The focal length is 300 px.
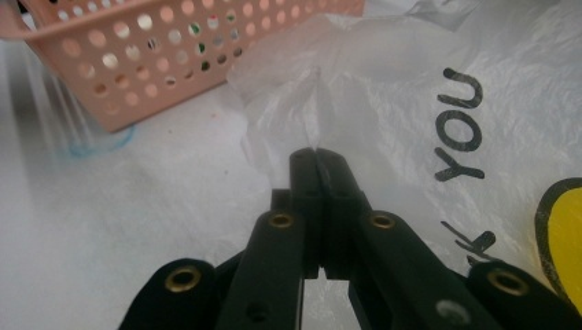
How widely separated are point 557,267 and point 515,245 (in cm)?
1.7

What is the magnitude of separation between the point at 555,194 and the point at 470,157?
46 mm

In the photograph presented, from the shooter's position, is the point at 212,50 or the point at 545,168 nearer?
the point at 545,168

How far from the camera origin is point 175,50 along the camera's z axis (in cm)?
20.9

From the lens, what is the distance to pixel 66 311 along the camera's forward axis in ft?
0.47

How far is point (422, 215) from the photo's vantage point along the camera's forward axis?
0.537 feet

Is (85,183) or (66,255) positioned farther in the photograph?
(85,183)

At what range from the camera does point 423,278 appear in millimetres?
54

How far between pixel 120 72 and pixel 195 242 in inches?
4.94

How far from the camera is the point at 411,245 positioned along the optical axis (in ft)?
0.21

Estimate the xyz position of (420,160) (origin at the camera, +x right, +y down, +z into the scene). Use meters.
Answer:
(0.081, -0.003, 0.184)

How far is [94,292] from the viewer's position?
0.15 m

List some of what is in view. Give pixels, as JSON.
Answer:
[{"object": "clear plastic bag", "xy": [383, 88]}]

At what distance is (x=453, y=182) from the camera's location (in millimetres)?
174

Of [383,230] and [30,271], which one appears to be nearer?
[383,230]

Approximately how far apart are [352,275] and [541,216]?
14.0cm

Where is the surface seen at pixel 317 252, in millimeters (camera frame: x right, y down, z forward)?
(7, 24, 81)

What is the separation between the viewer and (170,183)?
190 millimetres
